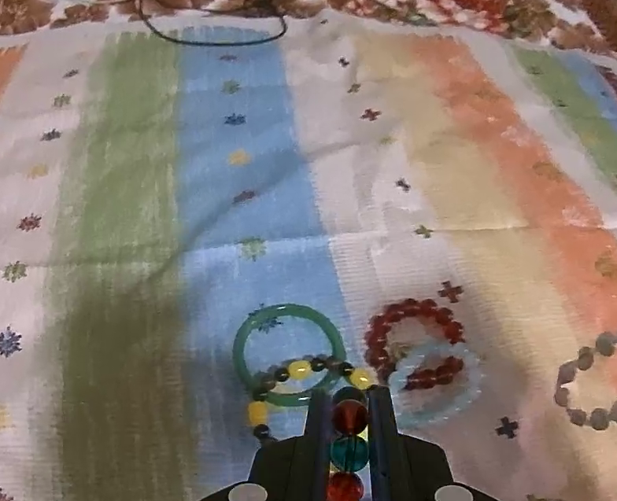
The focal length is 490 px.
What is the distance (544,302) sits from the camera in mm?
368

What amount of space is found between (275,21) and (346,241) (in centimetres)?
41.5

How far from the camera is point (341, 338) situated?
12.85 inches

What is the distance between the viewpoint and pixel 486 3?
0.77m

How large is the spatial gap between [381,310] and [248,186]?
0.16 meters

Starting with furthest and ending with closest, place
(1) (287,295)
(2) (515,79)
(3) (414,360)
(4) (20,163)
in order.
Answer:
(2) (515,79) → (4) (20,163) → (1) (287,295) → (3) (414,360)

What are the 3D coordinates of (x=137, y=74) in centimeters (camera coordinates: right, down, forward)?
(-20.0, -20.5, 51.1)

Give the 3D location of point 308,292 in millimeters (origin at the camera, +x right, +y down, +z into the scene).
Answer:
(0, 31, 349)

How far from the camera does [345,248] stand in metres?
0.38

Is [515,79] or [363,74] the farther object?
[515,79]

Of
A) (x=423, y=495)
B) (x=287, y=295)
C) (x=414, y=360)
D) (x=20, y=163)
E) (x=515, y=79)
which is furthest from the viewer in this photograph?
(x=515, y=79)

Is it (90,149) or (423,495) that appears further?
(90,149)

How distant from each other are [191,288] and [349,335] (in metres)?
0.12

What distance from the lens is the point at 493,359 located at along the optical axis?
0.33 meters

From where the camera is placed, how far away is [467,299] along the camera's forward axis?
36.0 cm

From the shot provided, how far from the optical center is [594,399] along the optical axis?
1.026 feet

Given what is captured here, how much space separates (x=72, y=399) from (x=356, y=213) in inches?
10.38

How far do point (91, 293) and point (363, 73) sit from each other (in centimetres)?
40.5

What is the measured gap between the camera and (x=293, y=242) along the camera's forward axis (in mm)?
376

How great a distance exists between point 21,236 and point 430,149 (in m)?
0.39

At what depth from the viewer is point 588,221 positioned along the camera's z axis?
45.0 cm

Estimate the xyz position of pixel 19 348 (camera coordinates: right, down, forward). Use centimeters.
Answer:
(-20.1, 6.3, 28.6)

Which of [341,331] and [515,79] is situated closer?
[341,331]
